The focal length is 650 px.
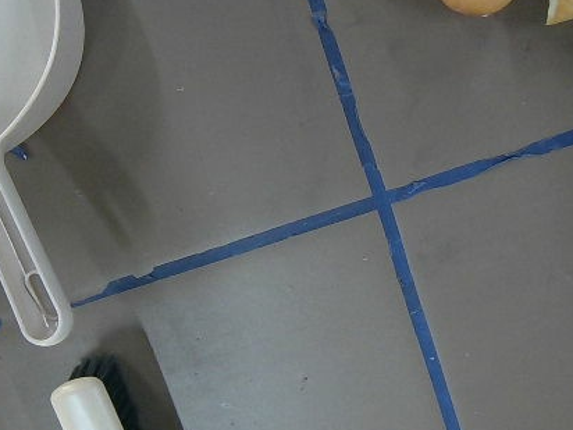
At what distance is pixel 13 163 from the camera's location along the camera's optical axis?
1.602 feet

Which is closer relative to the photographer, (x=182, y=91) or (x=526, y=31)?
(x=526, y=31)

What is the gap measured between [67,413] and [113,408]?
3.0 cm

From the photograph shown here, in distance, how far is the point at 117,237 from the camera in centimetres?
48.3

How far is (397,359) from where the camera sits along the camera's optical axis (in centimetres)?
46.6

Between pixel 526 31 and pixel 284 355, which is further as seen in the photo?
pixel 284 355

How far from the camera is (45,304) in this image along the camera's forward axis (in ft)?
1.379

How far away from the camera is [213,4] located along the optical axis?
1.494 feet

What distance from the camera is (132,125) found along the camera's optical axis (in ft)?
1.551

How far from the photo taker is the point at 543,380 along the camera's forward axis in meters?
0.454

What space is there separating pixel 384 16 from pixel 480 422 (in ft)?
0.977

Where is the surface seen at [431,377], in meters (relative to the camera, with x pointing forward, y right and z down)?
(0.464, 0.107, 0.119)

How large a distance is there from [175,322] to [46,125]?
0.170m

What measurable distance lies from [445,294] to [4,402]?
350mm

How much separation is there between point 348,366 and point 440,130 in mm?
183

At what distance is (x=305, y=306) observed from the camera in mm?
470

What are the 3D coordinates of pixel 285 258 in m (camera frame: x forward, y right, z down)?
(0.468, 0.000, 0.031)

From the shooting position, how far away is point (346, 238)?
46.1cm

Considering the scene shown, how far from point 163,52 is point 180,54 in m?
0.012

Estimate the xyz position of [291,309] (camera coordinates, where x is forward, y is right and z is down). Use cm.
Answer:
(47.2, 0.4, 6.9)
